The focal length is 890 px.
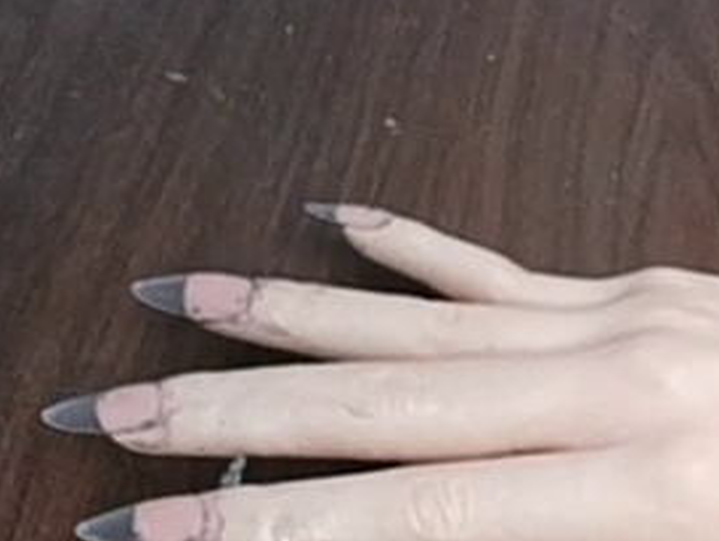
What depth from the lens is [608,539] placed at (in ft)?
0.444

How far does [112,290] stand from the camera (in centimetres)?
17.8

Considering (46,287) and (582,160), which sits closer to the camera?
(46,287)

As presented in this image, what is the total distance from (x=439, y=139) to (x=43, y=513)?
0.425 ft

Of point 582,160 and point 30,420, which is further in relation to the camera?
point 582,160

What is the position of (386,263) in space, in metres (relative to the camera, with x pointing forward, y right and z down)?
(0.183, 0.005, -0.001)

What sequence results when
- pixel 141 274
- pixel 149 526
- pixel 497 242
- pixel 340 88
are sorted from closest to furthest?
1. pixel 149 526
2. pixel 141 274
3. pixel 497 242
4. pixel 340 88

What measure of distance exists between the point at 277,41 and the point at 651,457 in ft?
0.492

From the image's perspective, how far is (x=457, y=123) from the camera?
0.744 ft

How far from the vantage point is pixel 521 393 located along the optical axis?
0.480ft

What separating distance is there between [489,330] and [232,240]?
0.202 feet

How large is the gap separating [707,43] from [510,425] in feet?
0.618

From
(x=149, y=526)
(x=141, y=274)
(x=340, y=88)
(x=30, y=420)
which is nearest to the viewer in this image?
(x=149, y=526)

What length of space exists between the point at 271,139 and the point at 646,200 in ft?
0.315

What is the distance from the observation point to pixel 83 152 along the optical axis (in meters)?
0.199

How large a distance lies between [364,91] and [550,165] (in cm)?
5.2

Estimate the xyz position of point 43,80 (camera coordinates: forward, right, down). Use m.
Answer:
(0.211, -0.079, -0.047)

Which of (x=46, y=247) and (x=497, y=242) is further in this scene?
(x=497, y=242)

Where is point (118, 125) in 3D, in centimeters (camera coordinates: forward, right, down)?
(20.6, -5.8, -3.4)

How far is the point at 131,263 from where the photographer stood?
0.182m

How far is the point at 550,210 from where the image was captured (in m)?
0.212

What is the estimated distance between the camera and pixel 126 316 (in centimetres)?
17.5

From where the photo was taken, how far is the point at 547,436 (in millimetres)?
144
